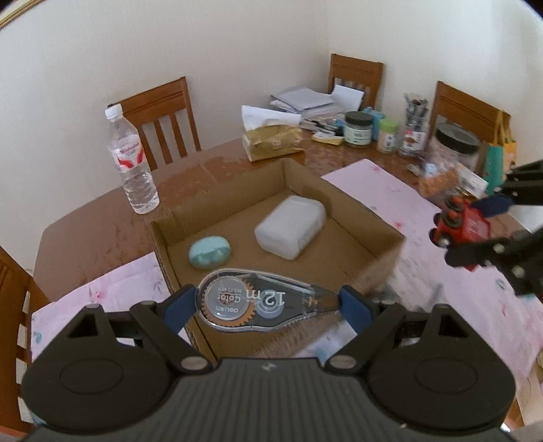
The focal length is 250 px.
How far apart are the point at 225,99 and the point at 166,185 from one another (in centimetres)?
88.0

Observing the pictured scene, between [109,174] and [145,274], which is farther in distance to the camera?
[109,174]

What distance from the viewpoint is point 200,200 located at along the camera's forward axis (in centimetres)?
36.9

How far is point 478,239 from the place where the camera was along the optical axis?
0.136 meters

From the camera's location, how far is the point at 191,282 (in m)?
0.324

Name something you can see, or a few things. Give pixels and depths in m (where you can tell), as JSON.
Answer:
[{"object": "open cardboard box", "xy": [367, 217], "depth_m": 0.305}, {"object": "pale blue oval case", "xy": [209, 252], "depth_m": 0.329}, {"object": "gold tissue pack", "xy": [271, 141], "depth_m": 0.536}, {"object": "white rectangular block", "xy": [290, 226], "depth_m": 0.319}, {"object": "water bottle", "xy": [132, 159]}, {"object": "wooden table", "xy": [95, 231], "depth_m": 0.443}]

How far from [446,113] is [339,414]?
4.027 ft

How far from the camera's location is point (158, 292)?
1.074ft

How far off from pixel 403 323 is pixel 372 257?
0.261 m

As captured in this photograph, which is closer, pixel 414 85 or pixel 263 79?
pixel 414 85

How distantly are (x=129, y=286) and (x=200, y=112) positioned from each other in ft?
3.546

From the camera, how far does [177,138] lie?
111.4cm

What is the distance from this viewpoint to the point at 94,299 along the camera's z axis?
0.318 meters

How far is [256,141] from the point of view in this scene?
0.532m

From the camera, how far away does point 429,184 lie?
0.414 meters

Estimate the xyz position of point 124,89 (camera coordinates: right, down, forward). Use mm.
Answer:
(-654, -631, 886)

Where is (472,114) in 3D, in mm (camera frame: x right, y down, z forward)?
(846, -476, 710)

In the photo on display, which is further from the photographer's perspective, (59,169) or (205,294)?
(59,169)
